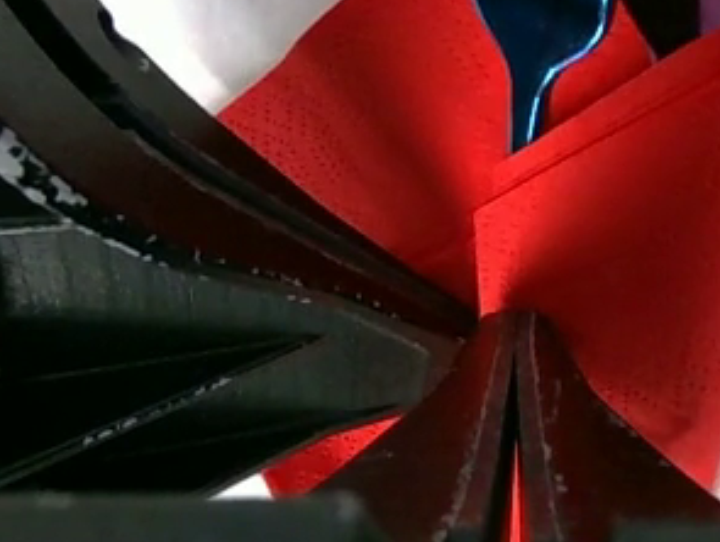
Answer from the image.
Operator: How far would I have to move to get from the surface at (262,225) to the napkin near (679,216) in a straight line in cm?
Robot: 5.8
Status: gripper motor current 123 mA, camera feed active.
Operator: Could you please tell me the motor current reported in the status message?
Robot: 123 mA
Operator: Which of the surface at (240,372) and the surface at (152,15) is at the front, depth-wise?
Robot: surface at (240,372)
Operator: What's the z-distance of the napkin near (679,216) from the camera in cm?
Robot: 12.7
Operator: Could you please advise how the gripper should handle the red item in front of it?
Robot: Pinch it gently by a fold or edge and move it slowly, so that anything tucked inside doesn't slip out.
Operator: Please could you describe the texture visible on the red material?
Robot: It has areas of tiny dots, like small dimples or perforations, with smoother areas between them.
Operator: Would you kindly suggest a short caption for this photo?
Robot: Gripper reaching into folded red fabric
